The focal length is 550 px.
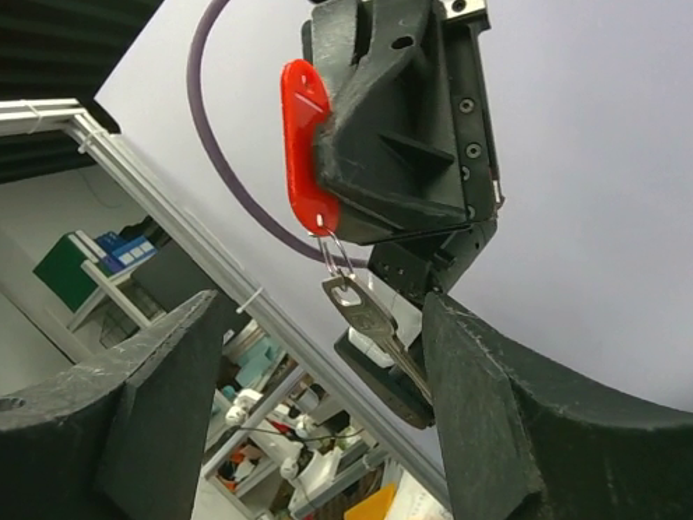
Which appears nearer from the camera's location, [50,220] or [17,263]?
[17,263]

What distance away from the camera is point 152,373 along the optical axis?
0.09m

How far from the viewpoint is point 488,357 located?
97 mm

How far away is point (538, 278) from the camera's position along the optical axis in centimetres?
76.0

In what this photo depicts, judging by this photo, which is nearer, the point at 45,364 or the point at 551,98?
the point at 551,98

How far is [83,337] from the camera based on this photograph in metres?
3.00

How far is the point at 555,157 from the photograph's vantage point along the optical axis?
70.7 cm

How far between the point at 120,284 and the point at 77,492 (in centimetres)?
294.3

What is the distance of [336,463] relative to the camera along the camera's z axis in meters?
1.51

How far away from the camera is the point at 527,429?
0.07 m

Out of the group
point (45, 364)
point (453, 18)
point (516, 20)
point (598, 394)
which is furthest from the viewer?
point (45, 364)

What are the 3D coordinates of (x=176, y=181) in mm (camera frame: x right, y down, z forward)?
(-246, -115, 787)

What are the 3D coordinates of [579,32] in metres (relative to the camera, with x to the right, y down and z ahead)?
(0.282, -0.275, 0.656)

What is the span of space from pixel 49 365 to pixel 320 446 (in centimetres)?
212.6

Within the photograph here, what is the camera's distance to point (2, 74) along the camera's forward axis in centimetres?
290.5

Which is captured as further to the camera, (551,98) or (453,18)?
(551,98)

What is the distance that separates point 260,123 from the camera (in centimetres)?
74.7

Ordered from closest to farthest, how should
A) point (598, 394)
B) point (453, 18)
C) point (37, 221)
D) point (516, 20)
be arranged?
point (598, 394) → point (453, 18) → point (516, 20) → point (37, 221)

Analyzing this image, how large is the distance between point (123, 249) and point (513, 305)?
2.68 meters

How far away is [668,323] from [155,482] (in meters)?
0.81

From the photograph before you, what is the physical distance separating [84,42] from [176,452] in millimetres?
3738

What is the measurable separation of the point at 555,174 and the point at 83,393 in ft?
2.35

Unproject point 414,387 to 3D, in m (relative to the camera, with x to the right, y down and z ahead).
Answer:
(0.067, 0.126, 0.551)
